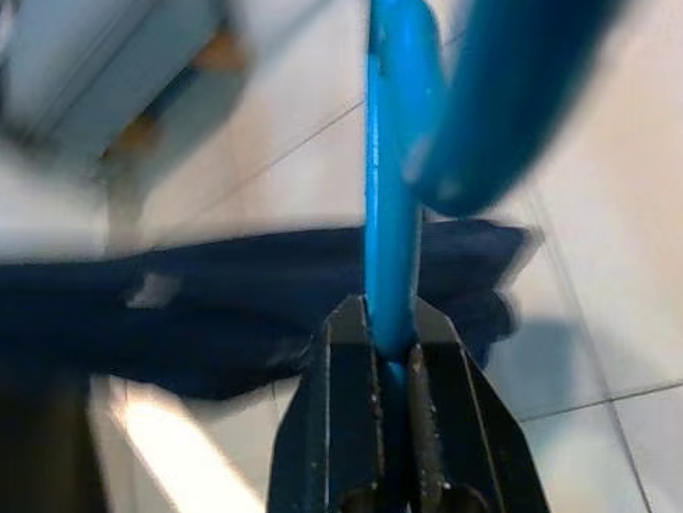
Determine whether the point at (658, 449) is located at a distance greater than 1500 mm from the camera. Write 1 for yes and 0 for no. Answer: 0
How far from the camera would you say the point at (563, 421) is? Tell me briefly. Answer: It's roughly 721 mm from the lens.
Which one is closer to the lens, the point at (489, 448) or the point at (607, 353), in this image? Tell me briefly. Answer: The point at (489, 448), by the look of it.
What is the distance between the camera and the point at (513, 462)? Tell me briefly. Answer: Estimated at 71 mm.
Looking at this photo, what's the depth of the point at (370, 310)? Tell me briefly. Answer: The camera is 87 mm from the point at (370, 310).
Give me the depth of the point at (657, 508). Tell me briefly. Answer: Approximately 645 mm.
